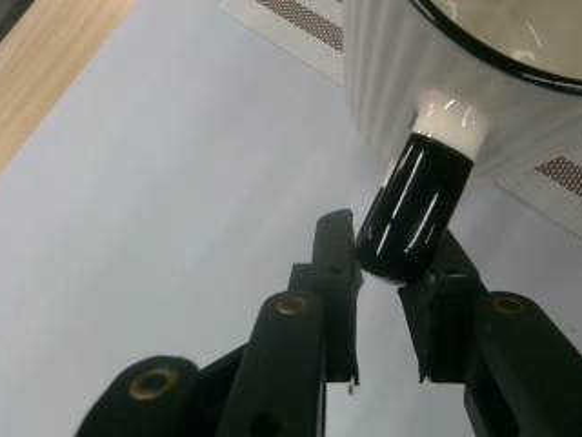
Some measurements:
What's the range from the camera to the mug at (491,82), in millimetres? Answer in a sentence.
Measured from the camera, the mug at (491,82) is 55 mm away.
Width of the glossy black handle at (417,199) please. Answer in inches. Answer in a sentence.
The physical width of the glossy black handle at (417,199) comes out to 0.5 in.
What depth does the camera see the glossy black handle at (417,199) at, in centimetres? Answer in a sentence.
The glossy black handle at (417,199) has a depth from the camera of 6.7 cm.
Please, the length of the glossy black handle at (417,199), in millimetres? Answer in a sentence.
The real-world length of the glossy black handle at (417,199) comes to approximately 24 mm.
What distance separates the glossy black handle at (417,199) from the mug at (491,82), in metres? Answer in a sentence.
The distance from the glossy black handle at (417,199) to the mug at (491,82) is 0.021 m.
